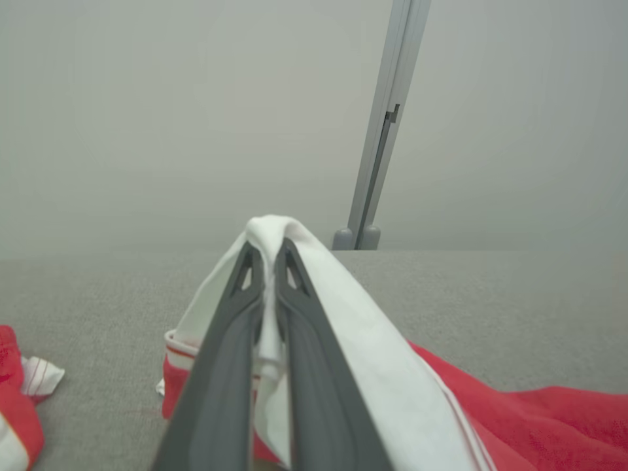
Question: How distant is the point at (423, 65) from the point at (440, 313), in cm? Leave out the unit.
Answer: 47.0

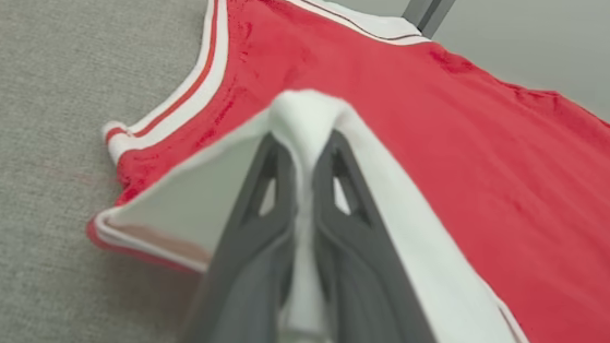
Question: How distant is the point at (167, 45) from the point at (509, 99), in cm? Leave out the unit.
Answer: 24.6

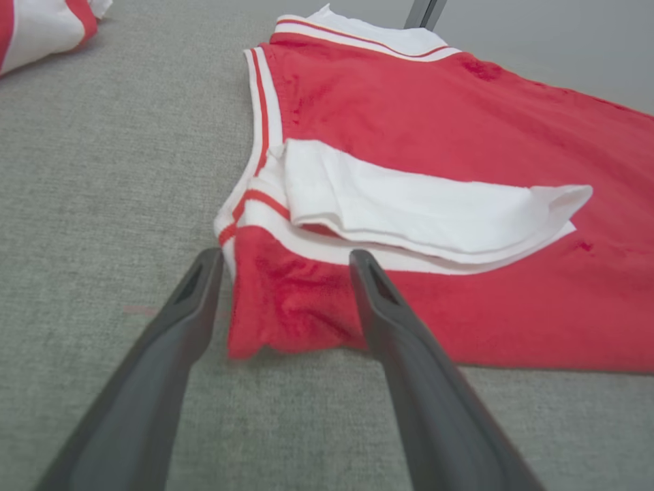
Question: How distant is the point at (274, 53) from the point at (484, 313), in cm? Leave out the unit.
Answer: 20.1

